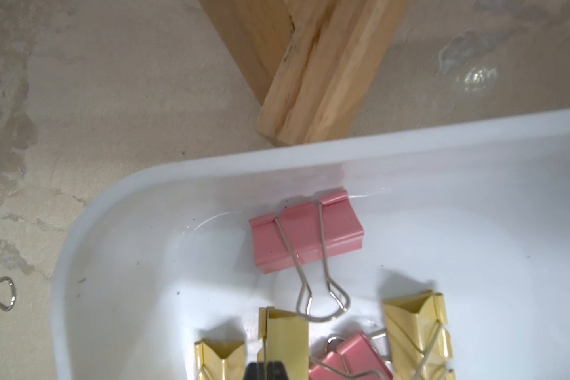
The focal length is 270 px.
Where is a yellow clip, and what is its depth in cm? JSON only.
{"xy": [416, 316], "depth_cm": 12.1}
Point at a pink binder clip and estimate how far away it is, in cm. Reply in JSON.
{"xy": [297, 238], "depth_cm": 12.5}
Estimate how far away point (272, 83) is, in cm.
9.4
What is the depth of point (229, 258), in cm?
14.0
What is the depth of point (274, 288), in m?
0.139
